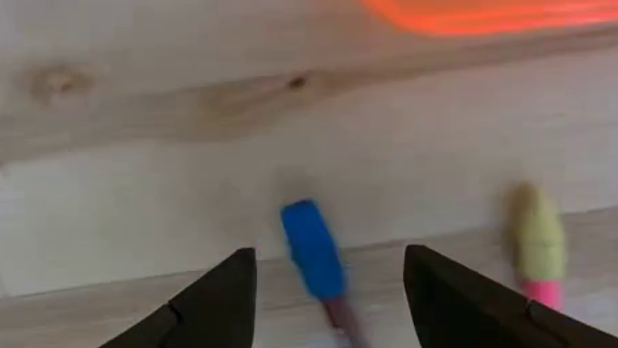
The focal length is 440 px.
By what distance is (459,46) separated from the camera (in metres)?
0.106

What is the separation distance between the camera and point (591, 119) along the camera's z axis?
0.115 m

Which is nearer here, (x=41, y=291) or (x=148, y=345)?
(x=148, y=345)

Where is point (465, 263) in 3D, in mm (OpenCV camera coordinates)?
(44, 25, 125)

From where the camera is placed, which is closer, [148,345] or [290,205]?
[148,345]

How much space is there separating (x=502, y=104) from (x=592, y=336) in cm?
6.3

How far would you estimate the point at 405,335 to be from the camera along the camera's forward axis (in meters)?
0.131

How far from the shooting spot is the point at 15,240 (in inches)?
4.39

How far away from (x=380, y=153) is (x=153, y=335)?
0.071 m

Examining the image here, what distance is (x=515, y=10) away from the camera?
0.341 ft

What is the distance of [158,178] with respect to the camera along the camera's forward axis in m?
0.110

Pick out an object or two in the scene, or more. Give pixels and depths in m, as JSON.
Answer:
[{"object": "blue-tipped pencil", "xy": [313, 247], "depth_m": 0.114}]

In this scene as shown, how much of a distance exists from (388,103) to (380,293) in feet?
0.177

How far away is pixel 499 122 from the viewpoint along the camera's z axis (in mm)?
113

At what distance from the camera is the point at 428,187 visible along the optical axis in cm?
11.7

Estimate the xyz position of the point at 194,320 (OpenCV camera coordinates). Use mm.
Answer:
(-18, 23, 67)
